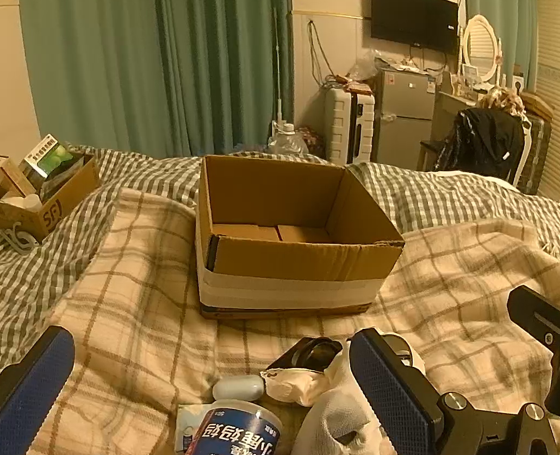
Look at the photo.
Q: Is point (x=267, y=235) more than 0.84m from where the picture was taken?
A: No
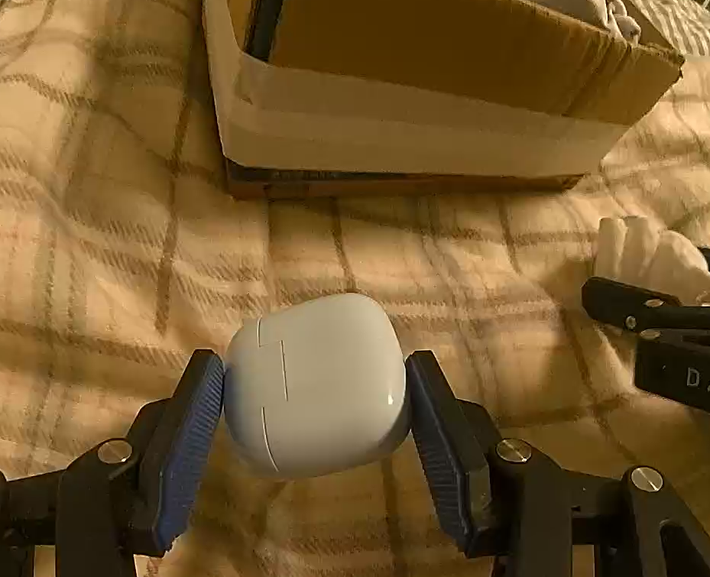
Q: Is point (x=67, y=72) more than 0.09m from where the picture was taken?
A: Yes
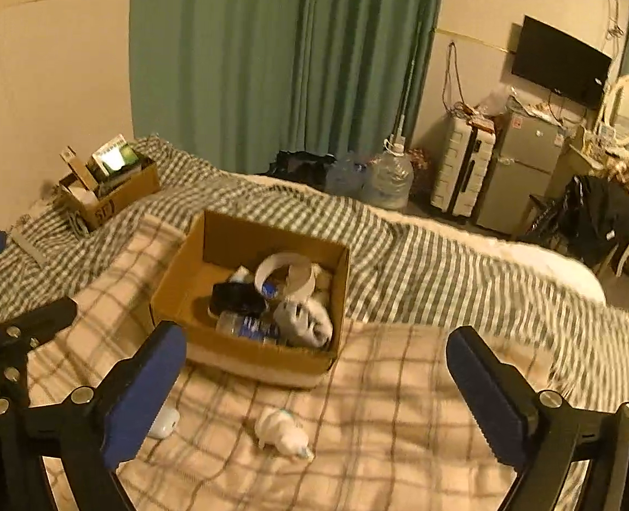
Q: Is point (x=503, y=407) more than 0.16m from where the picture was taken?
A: No
